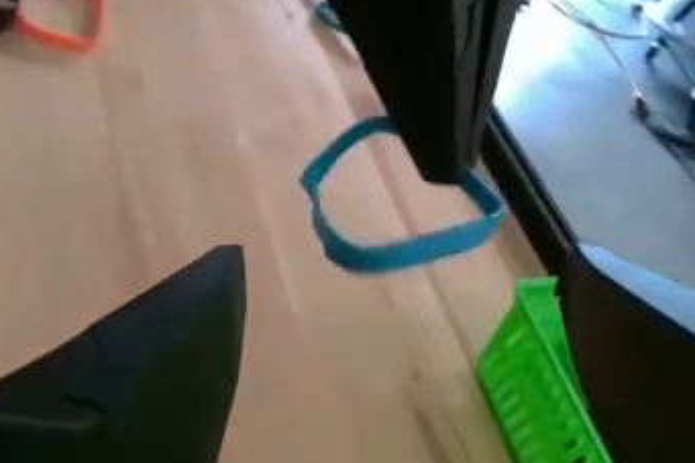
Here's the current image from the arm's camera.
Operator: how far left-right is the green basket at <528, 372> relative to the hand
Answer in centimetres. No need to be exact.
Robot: right by 7
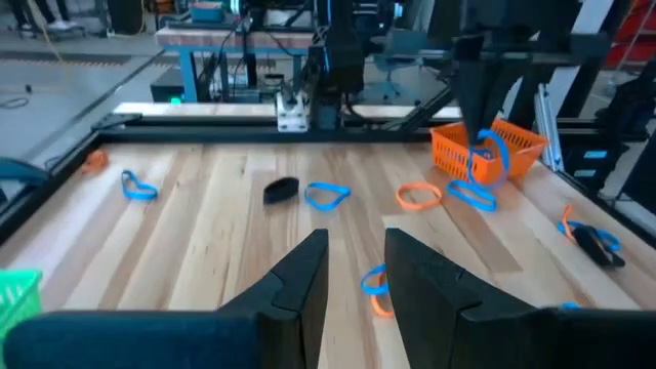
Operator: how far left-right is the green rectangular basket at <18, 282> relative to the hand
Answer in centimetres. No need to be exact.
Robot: left by 24
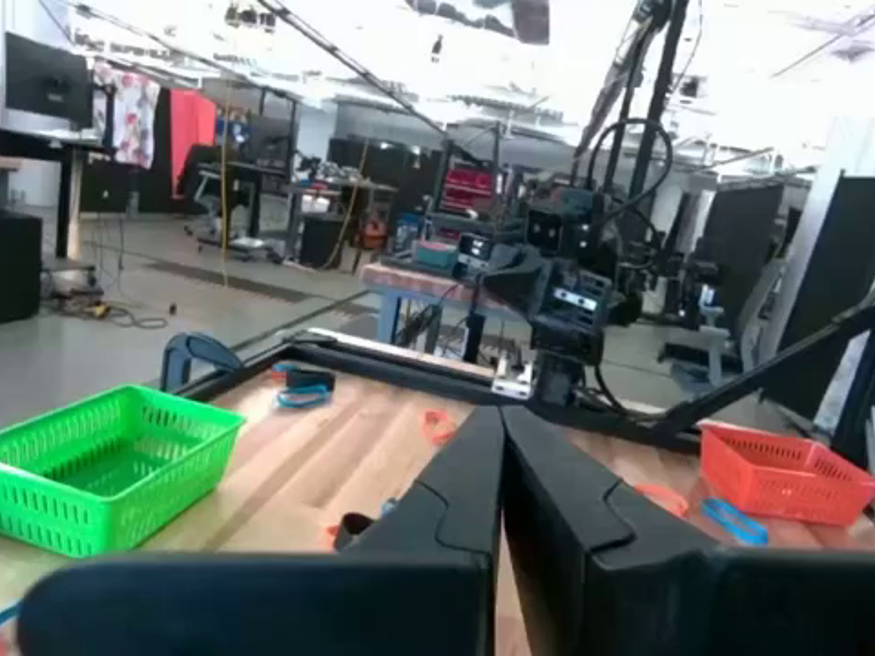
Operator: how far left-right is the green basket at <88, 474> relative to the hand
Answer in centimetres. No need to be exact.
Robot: left by 28
